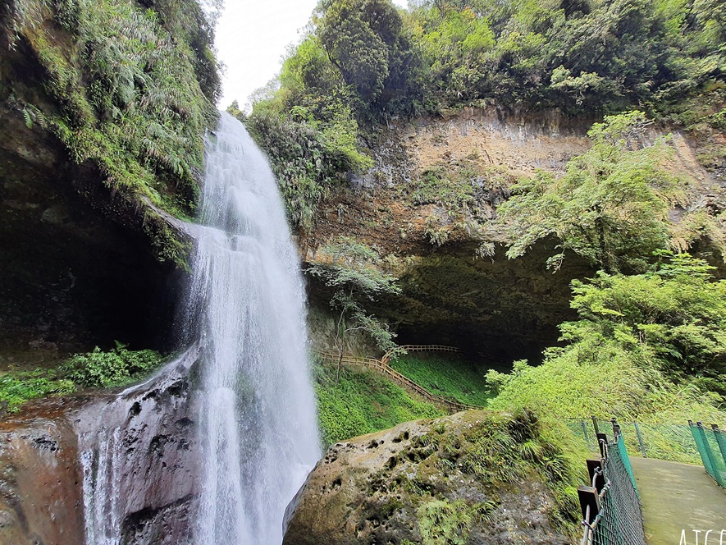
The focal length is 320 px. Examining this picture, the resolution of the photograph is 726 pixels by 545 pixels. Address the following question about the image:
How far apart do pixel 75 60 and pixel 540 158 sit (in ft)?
48.5

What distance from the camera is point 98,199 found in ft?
19.7

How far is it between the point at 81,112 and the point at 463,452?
7669mm

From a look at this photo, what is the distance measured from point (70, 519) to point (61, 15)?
7.34 m

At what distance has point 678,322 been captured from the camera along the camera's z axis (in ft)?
24.2

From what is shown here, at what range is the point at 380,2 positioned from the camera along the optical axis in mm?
12600

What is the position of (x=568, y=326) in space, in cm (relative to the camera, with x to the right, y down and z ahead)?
(518, 135, 814)

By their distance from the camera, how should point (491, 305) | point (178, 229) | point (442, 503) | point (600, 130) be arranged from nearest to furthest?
point (442, 503)
point (178, 229)
point (600, 130)
point (491, 305)

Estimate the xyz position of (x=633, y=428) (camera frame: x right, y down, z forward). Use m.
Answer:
(4.78, 2.74, 5.74)

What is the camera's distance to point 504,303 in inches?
550

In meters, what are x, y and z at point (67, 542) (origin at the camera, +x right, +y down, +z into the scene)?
(-3.47, 3.16, 3.80)

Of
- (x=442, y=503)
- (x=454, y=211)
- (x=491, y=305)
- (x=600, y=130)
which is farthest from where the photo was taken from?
(x=491, y=305)

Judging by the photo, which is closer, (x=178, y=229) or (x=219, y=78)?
(x=178, y=229)

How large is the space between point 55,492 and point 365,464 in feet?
12.6

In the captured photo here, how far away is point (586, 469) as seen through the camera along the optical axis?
2.84 meters

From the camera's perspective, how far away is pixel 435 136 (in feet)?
45.2

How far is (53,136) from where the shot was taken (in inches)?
203

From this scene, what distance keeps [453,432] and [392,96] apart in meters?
14.3

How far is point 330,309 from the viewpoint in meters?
12.6

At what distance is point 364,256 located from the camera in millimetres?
11382

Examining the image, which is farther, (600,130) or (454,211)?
(454,211)

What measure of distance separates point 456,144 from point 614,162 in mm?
6008

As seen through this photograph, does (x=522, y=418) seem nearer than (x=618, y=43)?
Yes
